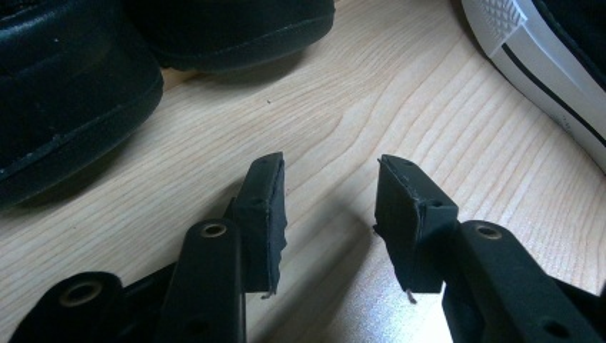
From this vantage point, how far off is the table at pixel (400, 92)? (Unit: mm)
151 millimetres.

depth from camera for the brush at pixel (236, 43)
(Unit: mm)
No brush in this image.

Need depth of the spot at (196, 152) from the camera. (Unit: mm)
116 millimetres.

